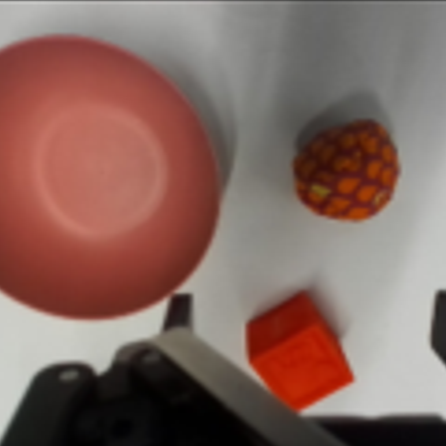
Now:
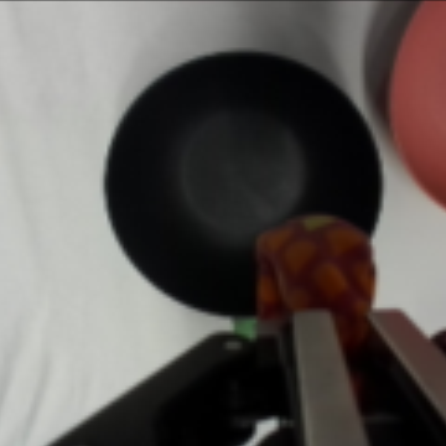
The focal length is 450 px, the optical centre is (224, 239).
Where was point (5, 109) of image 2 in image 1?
out of view
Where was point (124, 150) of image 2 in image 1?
out of view
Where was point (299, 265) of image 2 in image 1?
moved
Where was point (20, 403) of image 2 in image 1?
out of view
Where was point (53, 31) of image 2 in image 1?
out of view
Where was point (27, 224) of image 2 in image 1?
out of view
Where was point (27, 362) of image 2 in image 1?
out of view
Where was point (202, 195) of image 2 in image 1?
out of view
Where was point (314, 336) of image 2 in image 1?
on the gripper
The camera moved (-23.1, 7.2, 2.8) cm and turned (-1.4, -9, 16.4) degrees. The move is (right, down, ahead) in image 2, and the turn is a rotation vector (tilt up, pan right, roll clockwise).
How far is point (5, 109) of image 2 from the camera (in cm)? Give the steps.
Same point in image 1: out of view, so can't triangulate
Depth by eye ~ 33.7 cm
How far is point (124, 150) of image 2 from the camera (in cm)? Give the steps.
Same point in image 1: out of view, so can't triangulate
Depth by eye ~ 28.7 cm
